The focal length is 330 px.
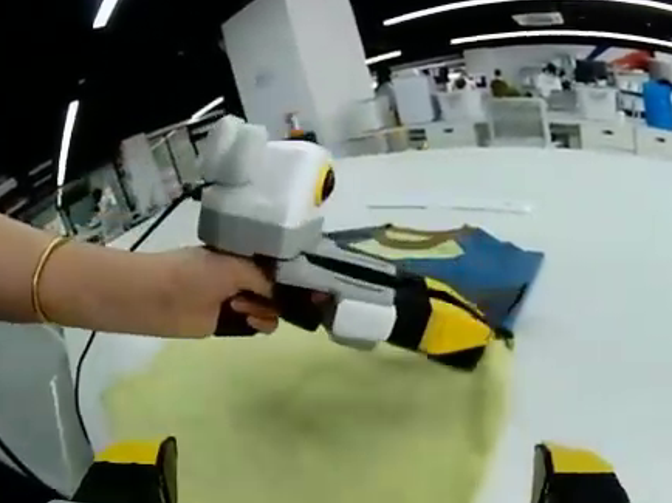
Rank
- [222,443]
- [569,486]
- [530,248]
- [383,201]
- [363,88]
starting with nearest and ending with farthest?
[569,486] < [222,443] < [530,248] < [383,201] < [363,88]

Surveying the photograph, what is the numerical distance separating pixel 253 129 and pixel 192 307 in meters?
0.10

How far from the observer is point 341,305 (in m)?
0.16

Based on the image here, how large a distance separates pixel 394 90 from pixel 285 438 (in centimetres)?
264.3

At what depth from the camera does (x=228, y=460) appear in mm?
181

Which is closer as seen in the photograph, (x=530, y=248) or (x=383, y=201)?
(x=530, y=248)

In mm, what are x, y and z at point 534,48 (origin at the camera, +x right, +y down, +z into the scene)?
(3867, -4272, 4800)

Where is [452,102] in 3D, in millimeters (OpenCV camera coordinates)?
(869, -1164, 2226)

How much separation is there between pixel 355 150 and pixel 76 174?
4712mm

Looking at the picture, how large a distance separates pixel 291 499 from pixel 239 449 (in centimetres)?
5.9

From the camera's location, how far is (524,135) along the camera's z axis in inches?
73.49

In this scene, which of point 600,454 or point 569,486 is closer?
point 569,486

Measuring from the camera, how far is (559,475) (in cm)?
6.1

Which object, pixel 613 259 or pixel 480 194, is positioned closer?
pixel 613 259

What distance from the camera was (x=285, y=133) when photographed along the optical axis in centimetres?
308.4

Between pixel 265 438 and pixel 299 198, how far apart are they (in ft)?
0.52

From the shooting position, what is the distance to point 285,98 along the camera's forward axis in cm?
291.4

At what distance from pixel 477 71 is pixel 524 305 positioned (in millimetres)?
7465

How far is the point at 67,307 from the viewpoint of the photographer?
0.494 feet

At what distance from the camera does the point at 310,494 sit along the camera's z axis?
5.82 inches

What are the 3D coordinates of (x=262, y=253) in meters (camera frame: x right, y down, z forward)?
(-0.038, 0.000, 0.167)

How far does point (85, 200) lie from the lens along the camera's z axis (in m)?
4.34

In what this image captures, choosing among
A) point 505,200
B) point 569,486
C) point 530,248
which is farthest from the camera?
point 505,200
